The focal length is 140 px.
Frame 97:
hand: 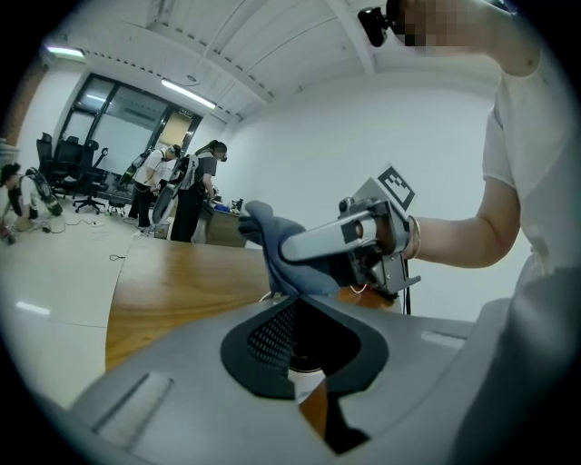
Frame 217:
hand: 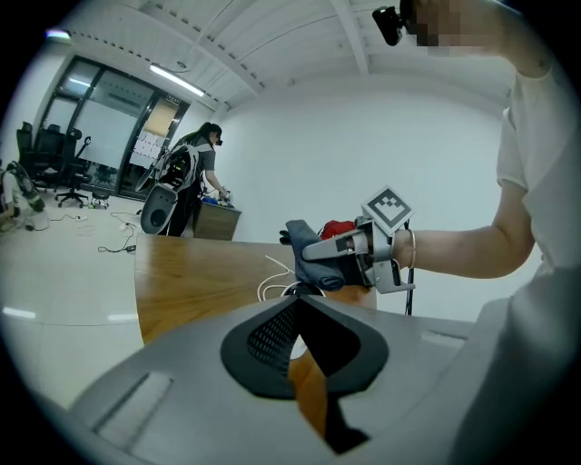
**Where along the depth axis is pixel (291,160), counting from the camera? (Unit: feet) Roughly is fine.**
It's 4 ft away.

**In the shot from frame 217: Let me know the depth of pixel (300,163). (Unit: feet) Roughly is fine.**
4 ft.

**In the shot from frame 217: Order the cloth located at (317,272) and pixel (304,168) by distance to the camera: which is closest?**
The cloth located at (317,272) is closer to the camera.

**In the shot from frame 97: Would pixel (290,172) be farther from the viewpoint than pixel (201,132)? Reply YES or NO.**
NO.

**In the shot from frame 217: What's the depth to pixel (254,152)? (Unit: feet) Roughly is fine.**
About 5 ft.

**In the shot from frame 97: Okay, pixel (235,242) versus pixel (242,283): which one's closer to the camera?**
Pixel (242,283), by the look of it.

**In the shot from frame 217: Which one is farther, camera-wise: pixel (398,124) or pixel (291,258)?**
Pixel (398,124) is the more distant one.

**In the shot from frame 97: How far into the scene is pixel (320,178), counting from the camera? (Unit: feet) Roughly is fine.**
Approximately 4 ft.

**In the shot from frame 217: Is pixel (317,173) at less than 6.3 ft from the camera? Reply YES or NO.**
YES.

